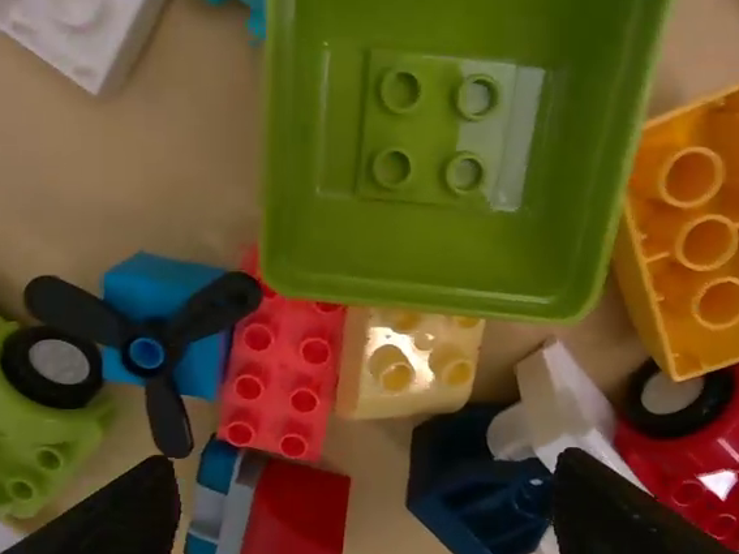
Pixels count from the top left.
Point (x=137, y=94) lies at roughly 0.136 meters from the camera.
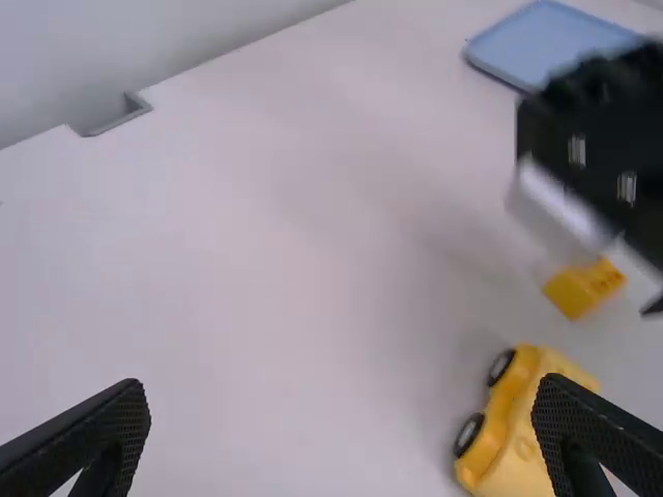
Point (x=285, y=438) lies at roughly 0.220 meters from the camera.
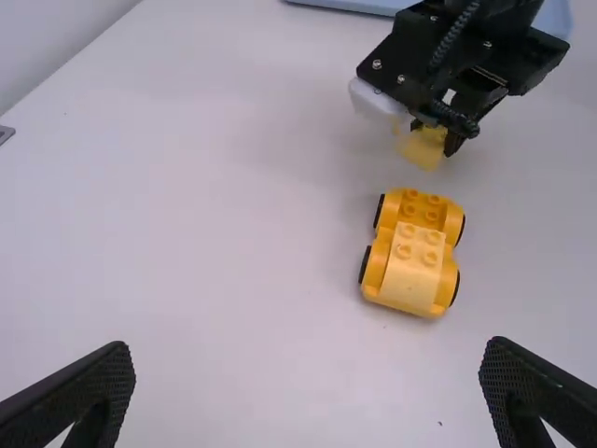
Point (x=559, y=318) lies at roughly 0.242 meters from the camera.
